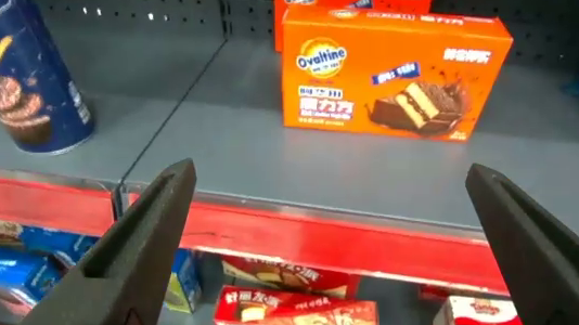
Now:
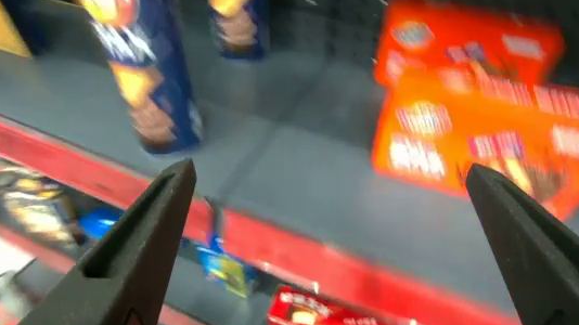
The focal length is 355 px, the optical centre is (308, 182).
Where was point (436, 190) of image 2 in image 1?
[353, 138]
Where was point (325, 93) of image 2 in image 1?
[229, 69]
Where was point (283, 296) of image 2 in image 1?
[228, 297]
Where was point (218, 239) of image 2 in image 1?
hidden
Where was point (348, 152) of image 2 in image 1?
[260, 119]
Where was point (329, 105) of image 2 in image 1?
[234, 79]
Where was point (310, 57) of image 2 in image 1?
[208, 39]
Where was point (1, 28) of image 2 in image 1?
out of view
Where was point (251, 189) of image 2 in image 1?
[158, 170]
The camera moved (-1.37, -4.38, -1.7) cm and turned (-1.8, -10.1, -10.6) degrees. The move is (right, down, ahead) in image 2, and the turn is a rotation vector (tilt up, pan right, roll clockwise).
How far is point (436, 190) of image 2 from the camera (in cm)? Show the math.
In image 1: (353, 138)
Lens distortion: small
Without the rotation = (353, 138) rotated by (1.8, 10.1, 10.6) degrees = (428, 140)
Parallax in y = 140 - 190 = -50 px
Pixels from centre = 140 - 182 = -42 px
Depth = (focal length · move down - pixels from centre · move ahead) / parallax = (355 · (-4.38) - (-42) · (-1.7)) / (-50) = (-1554.9 - 71.4) / (-50) = -1626.3 / (-50) = 32.5 cm
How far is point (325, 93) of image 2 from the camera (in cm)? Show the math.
In image 1: (229, 69)
Lens distortion: small
Without the rotation = (229, 69) rotated by (1.8, 10.1, 10.6) degrees = (315, 52)
Parallax in y = 52 - 93 = -41 px
Pixels from centre = 52 - 182 = -130 px
Depth = (focal length · move down - pixels from centre · move ahead) / parallax = (355 · (-4.38) - (-130) · (-1.7)) / (-41) = (-1554.9 - 221) / (-41) = -1775.9 / (-41) = 43.3 cm
